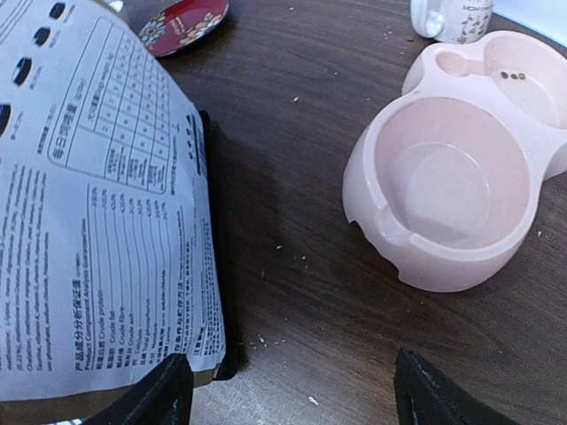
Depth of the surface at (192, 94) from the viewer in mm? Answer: 326
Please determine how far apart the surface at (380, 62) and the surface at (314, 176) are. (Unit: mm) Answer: 157
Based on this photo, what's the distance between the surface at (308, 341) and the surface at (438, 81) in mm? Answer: 230
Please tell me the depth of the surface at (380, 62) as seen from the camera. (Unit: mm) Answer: 290
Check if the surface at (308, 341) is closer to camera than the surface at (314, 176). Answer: Yes.
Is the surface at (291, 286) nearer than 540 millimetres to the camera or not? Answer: Yes.
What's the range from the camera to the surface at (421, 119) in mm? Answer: 219
